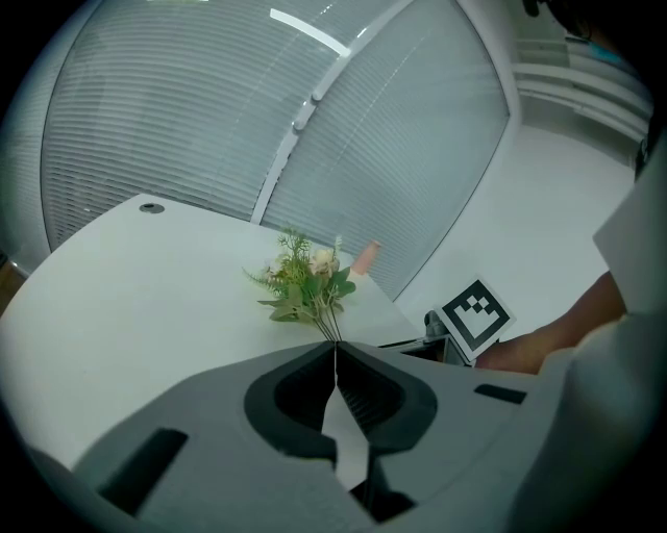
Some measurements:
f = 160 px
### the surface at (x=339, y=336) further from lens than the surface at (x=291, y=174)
Nope

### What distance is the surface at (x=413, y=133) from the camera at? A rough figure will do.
19 inches

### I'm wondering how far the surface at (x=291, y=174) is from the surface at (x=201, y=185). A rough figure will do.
11 inches

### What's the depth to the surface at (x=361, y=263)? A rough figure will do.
21 inches

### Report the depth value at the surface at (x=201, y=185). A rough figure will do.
14 inches

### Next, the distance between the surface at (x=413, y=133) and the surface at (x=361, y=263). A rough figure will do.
23 inches

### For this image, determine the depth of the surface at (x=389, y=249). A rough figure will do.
32 inches

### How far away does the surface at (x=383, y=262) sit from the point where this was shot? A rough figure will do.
34 inches

